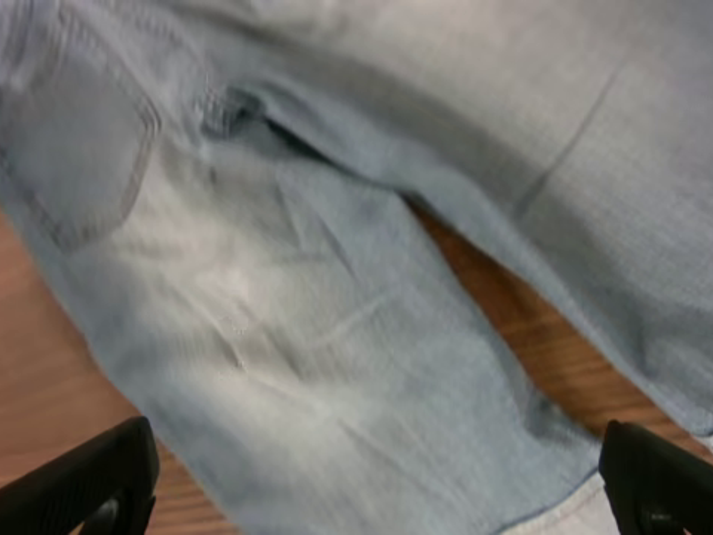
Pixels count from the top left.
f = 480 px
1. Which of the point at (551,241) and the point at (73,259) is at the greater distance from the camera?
Probably the point at (73,259).
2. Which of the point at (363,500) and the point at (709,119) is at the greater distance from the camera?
Probably the point at (363,500).
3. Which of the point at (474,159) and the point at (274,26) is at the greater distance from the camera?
Probably the point at (274,26).
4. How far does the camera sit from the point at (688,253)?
It's about 196 mm away.
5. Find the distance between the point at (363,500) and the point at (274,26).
Looks like 270 mm.
